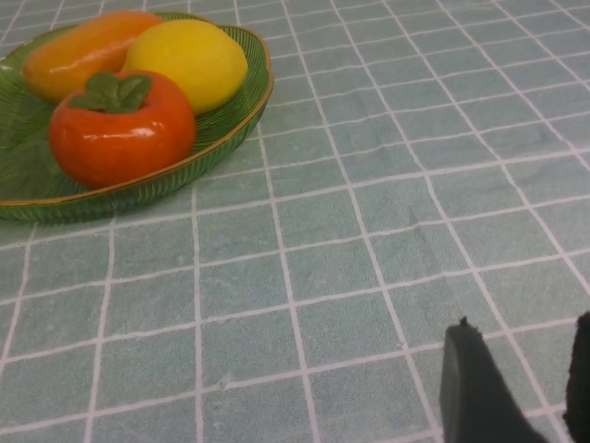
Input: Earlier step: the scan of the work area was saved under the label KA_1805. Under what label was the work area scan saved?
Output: KA_1805
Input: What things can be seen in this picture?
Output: A green dish of fruit, a checked tablecloth and the dark tips of a gripper are in view.
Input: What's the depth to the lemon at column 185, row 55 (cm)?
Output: 37.7
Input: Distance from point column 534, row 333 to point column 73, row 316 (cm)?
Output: 22.7
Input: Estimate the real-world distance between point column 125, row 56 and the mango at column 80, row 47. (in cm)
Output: 3.3
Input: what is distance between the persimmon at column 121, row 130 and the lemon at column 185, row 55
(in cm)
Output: 8.7
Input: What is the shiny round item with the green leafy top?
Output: A persimmon, possibly artificial
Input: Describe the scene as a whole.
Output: A table is covered with a grey-green cloth marked by a grid of pale lines. Some fruit sits together at the upper left, while most of the cloth is bare. Dark gripper fingers show at the lower right.
